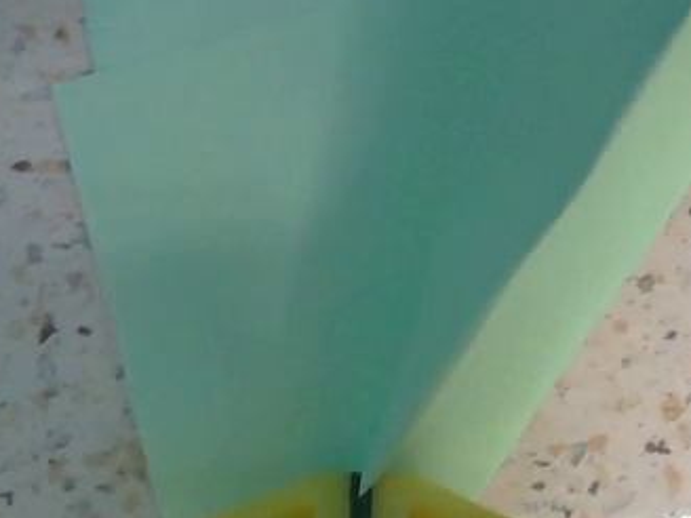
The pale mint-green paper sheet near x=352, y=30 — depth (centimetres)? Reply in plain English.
From where the picture was taken, the pale mint-green paper sheet near x=352, y=30 is about 9.7 centimeters away.

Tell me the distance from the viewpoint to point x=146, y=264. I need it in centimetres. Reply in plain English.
The z-distance from the camera to point x=146, y=264 is 9.8 centimeters.

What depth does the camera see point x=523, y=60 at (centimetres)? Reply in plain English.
Point x=523, y=60 appears at a camera distance of 9.8 centimeters.

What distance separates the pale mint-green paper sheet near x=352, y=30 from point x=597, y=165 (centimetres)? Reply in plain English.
The distance of the pale mint-green paper sheet near x=352, y=30 from point x=597, y=165 is about 3.4 centimeters.

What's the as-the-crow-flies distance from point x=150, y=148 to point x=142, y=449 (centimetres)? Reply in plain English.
The segment joining point x=150, y=148 and point x=142, y=449 has a length of 3.6 centimeters.

